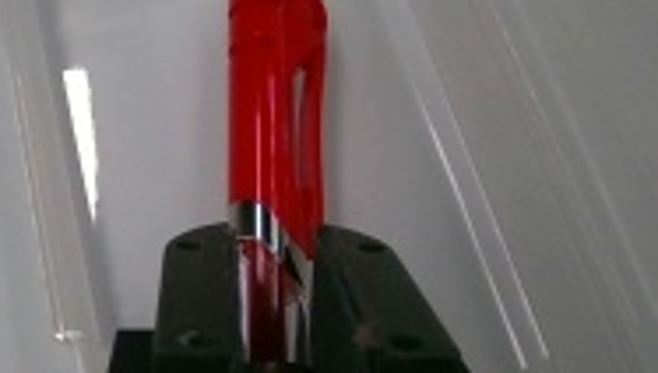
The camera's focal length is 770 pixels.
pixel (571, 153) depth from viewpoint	13.4 cm
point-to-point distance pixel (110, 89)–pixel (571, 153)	7.9 cm
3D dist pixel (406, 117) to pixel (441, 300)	3.2 cm
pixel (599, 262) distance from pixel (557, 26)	4.3 cm
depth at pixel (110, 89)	13.6 cm
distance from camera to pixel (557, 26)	14.3 cm
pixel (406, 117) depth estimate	13.5 cm
